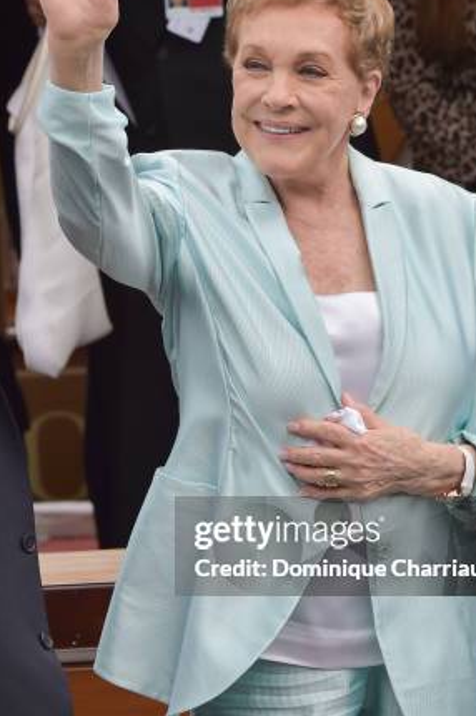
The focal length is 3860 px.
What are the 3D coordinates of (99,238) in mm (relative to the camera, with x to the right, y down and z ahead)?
(-160, -137, 4431)

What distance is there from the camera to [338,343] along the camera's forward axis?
4.64m

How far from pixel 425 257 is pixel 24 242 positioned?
3.16 m

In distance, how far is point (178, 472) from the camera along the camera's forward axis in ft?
15.2

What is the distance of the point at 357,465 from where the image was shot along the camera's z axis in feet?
15.0

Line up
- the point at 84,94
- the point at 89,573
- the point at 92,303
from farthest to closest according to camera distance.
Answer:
1. the point at 92,303
2. the point at 89,573
3. the point at 84,94

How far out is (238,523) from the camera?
15.1 ft

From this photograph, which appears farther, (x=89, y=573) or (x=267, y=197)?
(x=89, y=573)

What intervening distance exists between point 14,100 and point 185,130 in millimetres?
643

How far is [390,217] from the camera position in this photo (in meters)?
4.79

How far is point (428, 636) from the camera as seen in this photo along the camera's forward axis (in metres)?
4.63

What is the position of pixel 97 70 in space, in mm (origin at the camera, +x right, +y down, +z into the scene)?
(-158, -322, 4323)

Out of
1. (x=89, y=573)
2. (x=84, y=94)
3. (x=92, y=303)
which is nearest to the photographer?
(x=84, y=94)

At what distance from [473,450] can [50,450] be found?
528cm

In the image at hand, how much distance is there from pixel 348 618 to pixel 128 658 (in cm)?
27

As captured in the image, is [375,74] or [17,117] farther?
[17,117]

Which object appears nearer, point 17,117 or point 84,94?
point 84,94

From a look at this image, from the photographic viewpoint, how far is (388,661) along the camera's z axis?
4.54 metres

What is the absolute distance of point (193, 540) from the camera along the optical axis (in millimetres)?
4589

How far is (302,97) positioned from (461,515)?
1.84 ft

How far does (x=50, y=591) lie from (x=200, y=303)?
174 cm

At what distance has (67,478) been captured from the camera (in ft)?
32.9

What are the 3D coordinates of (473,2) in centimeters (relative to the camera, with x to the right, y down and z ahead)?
(45, -69, 744)
